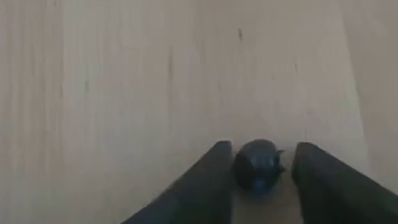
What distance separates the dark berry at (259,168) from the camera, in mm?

Around 100 millimeters.

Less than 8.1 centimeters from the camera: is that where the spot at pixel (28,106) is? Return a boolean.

false

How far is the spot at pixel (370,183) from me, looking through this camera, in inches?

The spot at pixel (370,183) sits about 2.9 inches away.

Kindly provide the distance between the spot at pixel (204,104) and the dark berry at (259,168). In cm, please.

Roughly 2.7 centimeters in a straight line.

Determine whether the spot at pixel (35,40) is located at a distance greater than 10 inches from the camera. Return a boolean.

false

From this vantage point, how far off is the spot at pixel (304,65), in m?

I'd estimate 0.112 meters.

